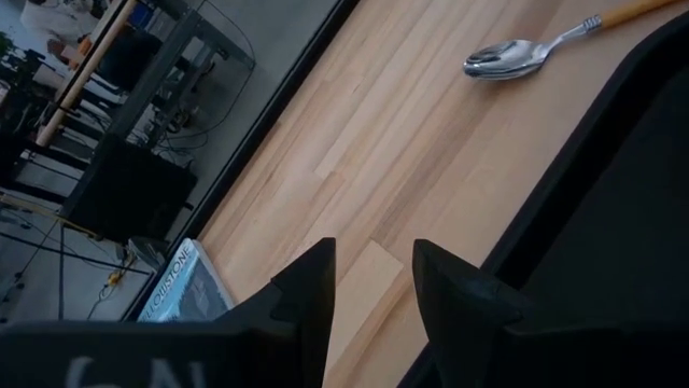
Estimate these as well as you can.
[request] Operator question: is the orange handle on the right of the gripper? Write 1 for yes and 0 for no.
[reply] 1
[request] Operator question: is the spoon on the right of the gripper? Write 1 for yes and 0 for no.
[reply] 1
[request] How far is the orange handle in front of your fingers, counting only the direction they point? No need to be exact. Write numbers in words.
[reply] one hundred eighty-six millimetres
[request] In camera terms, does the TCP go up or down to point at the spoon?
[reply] up
